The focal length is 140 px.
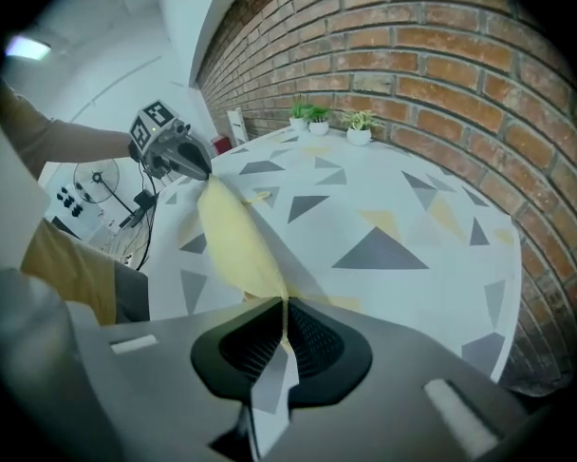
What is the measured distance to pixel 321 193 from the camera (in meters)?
0.225

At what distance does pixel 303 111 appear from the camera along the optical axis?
408 millimetres

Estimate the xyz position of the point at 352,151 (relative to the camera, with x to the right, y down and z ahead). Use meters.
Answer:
(0.155, -0.191, 0.299)

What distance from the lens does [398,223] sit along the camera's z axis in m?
0.163

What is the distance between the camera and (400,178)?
217 mm

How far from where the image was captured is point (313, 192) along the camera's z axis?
0.229 meters

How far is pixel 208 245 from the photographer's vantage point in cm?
19.7

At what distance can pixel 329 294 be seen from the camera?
0.132 meters

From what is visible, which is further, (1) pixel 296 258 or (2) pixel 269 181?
(2) pixel 269 181

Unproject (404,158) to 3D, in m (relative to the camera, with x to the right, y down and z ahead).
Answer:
(0.271, -0.168, 0.255)

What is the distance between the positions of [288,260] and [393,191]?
20.4 centimetres

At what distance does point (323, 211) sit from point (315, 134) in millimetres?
344

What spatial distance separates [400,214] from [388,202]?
0.028 m

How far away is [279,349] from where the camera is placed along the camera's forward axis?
12.0 centimetres

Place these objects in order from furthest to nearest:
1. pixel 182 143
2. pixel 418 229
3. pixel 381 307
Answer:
pixel 182 143
pixel 418 229
pixel 381 307

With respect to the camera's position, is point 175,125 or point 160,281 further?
point 175,125

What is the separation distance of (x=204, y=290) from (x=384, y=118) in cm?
50.6
